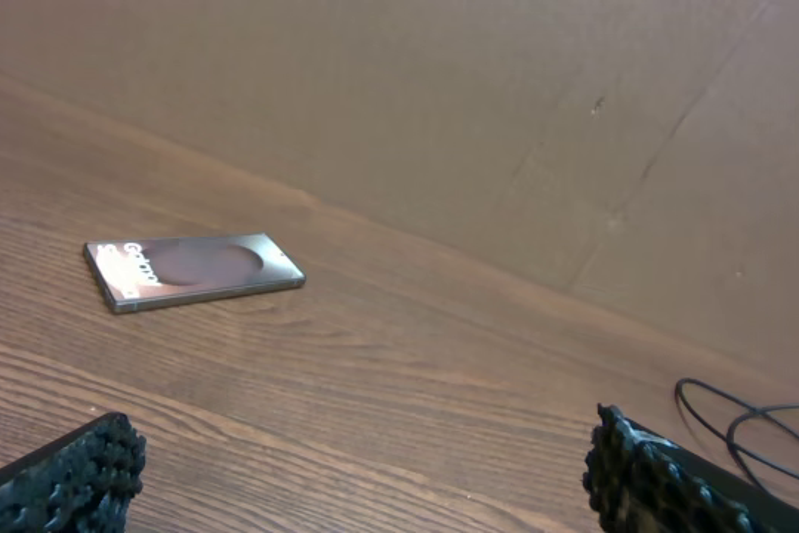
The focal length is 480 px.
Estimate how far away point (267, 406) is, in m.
0.310
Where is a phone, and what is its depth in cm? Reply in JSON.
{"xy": [156, 273], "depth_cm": 36.2}
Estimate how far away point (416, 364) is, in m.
0.404
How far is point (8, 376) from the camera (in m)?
0.260
